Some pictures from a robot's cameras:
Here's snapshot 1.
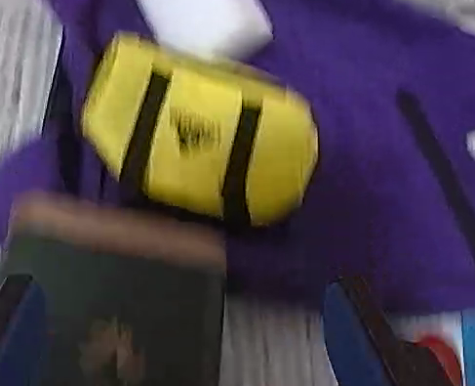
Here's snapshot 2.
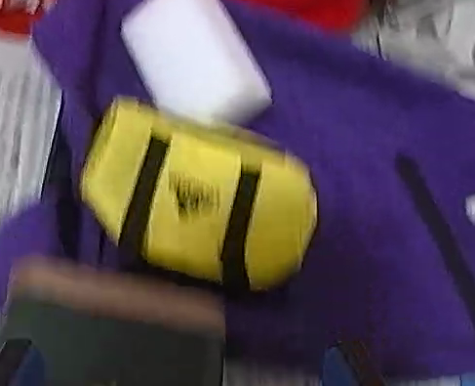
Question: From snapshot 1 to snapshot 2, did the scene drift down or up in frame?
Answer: down

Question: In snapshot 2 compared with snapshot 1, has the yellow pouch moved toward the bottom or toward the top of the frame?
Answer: toward the bottom

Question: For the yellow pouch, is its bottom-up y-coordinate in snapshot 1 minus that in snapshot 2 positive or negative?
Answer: positive

